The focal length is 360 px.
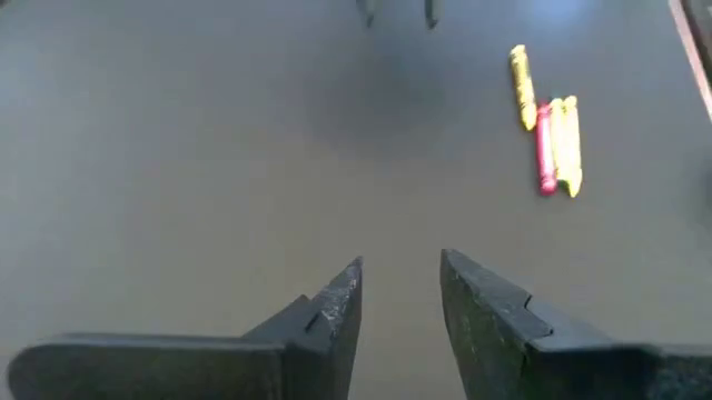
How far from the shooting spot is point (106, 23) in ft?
1.161

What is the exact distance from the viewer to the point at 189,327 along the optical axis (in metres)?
0.218

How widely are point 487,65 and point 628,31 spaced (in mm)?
155

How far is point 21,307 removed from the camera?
0.223 metres

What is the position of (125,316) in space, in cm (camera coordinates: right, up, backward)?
(-14.5, -7.0, -22.1)

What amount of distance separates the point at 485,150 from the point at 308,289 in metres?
0.171

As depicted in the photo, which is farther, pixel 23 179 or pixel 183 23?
pixel 183 23

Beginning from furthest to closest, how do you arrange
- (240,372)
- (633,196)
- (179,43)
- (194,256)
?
(179,43) > (633,196) > (194,256) > (240,372)

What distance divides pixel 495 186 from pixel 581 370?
23.6 centimetres

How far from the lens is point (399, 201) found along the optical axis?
0.852 ft

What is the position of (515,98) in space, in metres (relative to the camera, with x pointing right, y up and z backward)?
(0.134, 0.090, -0.308)

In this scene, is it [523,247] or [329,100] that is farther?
[329,100]

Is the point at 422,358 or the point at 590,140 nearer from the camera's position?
the point at 422,358

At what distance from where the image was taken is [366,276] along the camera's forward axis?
0.234 metres

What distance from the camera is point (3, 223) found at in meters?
0.250

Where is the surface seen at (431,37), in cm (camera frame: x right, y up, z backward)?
(6.9, 16.0, -34.5)

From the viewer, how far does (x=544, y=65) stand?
32.8 cm

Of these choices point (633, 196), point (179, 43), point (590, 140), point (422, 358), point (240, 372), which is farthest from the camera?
point (179, 43)

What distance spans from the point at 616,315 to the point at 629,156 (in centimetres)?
13.1

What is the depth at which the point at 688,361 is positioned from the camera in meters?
0.035

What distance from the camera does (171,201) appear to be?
0.259 metres

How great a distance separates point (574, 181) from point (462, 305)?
22.5 cm

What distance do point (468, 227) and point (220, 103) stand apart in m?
0.225
